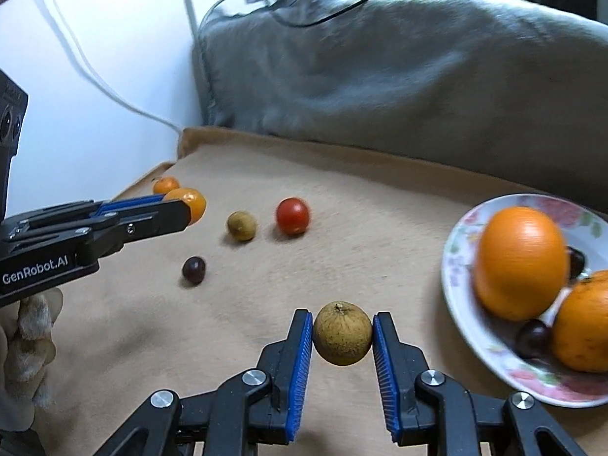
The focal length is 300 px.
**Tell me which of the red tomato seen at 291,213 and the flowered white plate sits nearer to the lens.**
The flowered white plate.

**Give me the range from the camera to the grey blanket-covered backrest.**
Roughly 0.207 m.

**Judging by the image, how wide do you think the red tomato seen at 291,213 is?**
Roughly 0.029 m.

